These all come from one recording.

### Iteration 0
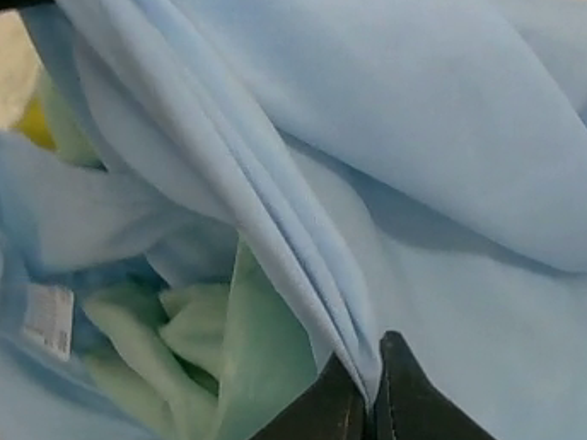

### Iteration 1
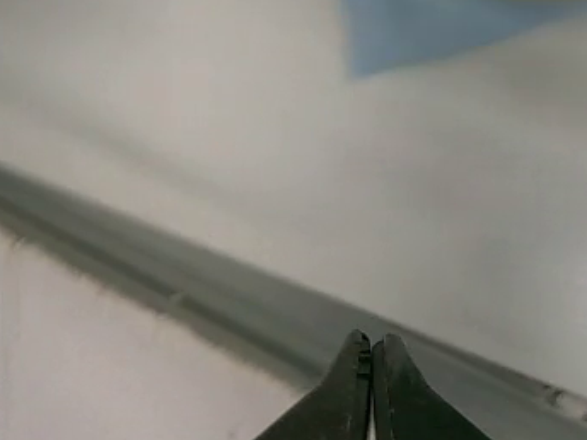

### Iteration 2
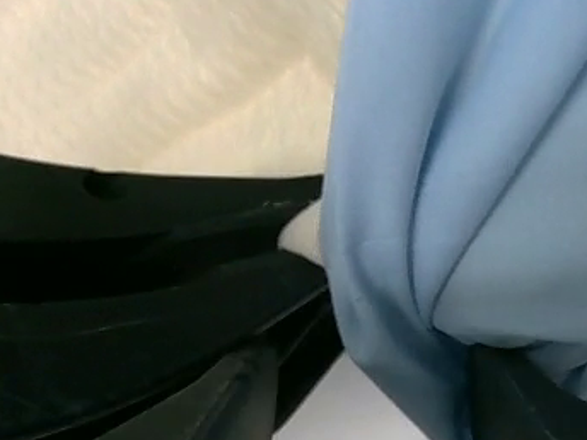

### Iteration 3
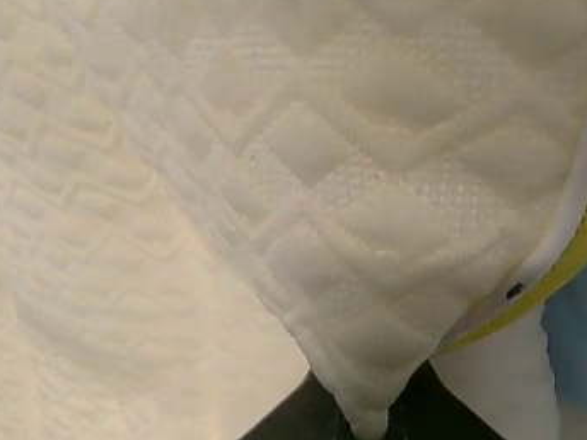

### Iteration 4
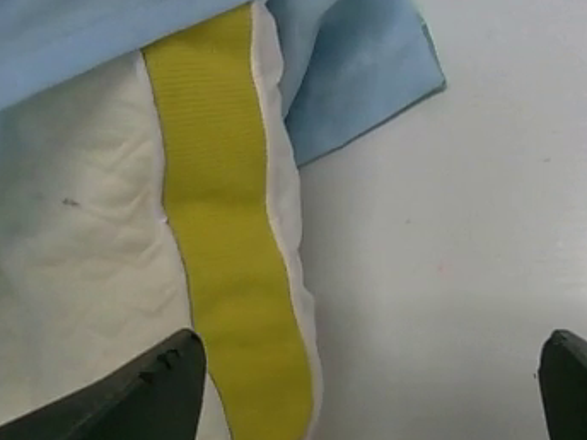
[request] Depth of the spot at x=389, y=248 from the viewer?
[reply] 27.8 centimeters
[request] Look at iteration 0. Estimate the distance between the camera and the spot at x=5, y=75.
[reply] 38.6 centimeters
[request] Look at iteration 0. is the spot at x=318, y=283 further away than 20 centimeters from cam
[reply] no
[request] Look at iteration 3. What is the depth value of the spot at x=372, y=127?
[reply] 9.3 centimeters
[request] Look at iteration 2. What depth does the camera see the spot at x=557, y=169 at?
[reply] 12.2 centimeters
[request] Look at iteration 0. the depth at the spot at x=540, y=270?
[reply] 32.3 centimeters
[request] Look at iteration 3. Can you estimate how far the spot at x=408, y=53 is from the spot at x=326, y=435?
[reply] 5.1 centimeters
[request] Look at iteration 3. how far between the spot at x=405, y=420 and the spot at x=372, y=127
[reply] 4.1 centimeters
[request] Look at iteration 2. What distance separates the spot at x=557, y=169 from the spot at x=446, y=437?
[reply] 6.2 centimeters
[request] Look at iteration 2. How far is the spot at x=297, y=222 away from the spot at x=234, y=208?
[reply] 1.3 centimeters
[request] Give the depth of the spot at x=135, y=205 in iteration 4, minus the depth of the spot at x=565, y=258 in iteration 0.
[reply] -11.4 centimeters
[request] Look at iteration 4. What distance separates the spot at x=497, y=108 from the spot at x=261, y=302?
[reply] 12.6 centimeters
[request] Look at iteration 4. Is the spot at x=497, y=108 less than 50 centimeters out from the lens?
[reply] yes
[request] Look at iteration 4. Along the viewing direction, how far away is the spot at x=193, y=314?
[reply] 20.1 centimeters
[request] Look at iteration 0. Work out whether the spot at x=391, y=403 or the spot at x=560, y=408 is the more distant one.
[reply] the spot at x=560, y=408
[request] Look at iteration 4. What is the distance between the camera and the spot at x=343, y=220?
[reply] 28.9 centimeters
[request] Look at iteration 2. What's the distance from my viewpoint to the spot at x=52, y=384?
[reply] 10.5 centimeters
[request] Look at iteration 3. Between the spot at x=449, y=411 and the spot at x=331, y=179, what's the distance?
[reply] 3.7 centimeters
